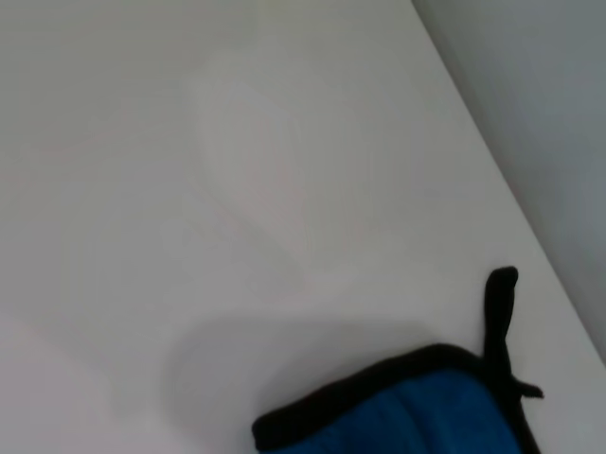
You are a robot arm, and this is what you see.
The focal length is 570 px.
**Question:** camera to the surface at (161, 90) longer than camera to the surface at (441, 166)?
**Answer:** no

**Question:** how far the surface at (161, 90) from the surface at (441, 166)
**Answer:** 11.7 cm

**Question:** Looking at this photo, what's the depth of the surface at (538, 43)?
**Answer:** 24.3 cm

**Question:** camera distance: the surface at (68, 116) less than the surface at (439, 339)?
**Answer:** yes

